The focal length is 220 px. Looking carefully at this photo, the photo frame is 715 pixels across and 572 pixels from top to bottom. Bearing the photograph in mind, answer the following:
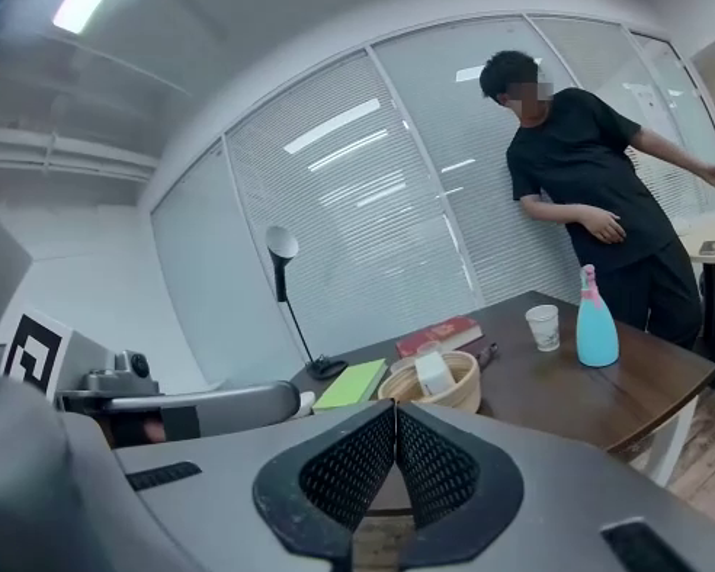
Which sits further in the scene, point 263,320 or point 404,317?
point 263,320

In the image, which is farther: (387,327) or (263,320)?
(263,320)

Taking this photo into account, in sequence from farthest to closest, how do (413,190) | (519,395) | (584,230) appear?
(413,190) → (584,230) → (519,395)

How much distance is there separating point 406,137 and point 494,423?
116.8 centimetres

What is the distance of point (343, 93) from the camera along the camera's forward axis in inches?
38.47

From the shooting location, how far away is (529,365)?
35.8 cm

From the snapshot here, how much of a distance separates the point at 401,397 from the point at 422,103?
49.30 inches

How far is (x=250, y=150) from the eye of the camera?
1177 mm

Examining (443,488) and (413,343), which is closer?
(443,488)

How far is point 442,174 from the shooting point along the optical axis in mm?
903

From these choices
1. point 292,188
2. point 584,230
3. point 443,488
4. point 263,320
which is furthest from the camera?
point 263,320

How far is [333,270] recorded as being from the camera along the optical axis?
3.666 ft

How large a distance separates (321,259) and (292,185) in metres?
0.436

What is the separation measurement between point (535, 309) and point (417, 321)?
639 mm

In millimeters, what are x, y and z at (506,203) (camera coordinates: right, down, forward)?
(667, -387, 824)

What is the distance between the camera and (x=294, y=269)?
118.5cm

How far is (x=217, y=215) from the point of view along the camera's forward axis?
51.35 inches

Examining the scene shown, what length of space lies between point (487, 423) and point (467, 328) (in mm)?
593

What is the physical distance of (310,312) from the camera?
1187mm

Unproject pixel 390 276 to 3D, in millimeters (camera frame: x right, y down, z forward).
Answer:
(155, -46, 1035)

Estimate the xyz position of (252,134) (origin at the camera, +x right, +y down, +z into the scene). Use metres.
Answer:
(-0.671, -0.916, 1.163)

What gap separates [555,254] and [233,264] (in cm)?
176.9

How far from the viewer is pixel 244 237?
125.1 centimetres
